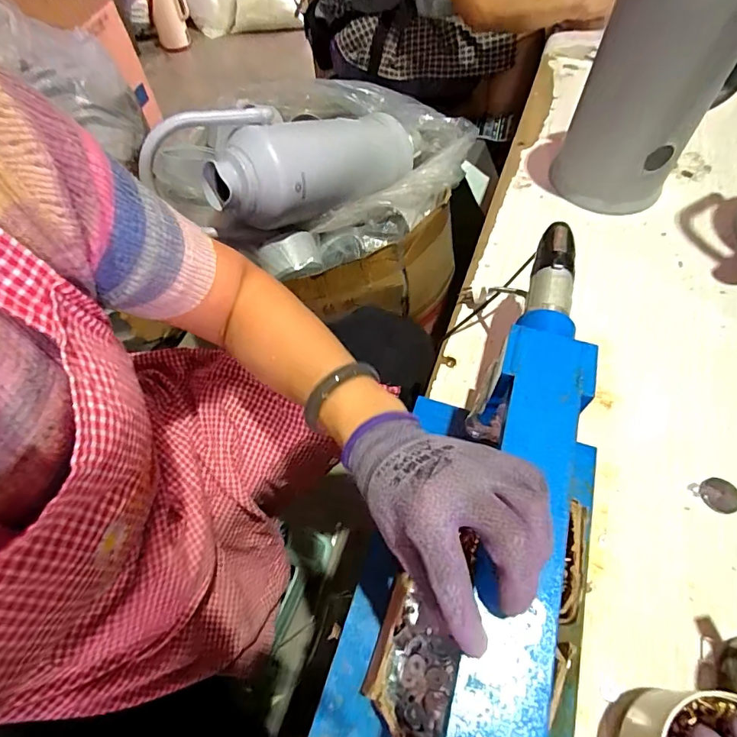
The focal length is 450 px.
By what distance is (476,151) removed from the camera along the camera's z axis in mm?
1211

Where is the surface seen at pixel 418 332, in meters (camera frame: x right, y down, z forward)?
(0.058, -0.042, 0.517)

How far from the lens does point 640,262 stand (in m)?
0.64

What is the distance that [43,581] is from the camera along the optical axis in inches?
9.83

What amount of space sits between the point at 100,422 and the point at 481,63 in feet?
4.04

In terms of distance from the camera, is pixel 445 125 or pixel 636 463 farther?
pixel 445 125

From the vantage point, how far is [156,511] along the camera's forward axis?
43.5 centimetres

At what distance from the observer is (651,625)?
0.41m

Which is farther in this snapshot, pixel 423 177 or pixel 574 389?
pixel 423 177

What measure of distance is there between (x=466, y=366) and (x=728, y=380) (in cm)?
31.0

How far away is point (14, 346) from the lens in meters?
0.24

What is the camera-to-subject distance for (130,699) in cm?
44.4

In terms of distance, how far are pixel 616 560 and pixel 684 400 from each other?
214 millimetres

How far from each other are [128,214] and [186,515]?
31.1 cm

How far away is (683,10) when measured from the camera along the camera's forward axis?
503 mm

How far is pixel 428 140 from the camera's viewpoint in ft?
3.41

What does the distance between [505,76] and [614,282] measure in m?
0.77

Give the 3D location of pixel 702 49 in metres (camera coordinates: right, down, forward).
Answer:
(0.384, -0.367, 0.520)

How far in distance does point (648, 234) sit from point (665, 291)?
0.11 m

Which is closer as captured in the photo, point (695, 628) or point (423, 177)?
point (695, 628)

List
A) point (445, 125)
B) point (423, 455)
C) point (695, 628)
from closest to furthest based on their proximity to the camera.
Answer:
point (423, 455)
point (695, 628)
point (445, 125)

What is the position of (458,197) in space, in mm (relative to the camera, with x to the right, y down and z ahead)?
(250, -474, 1248)

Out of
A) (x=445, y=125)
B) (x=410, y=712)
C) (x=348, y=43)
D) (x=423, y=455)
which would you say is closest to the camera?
(x=423, y=455)
